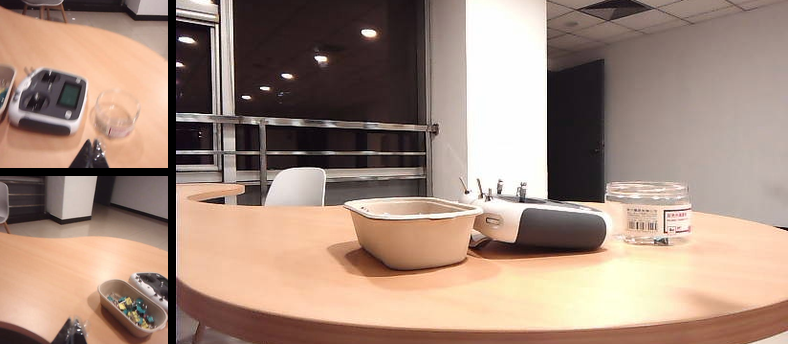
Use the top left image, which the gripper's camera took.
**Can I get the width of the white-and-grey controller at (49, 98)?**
0.147 m

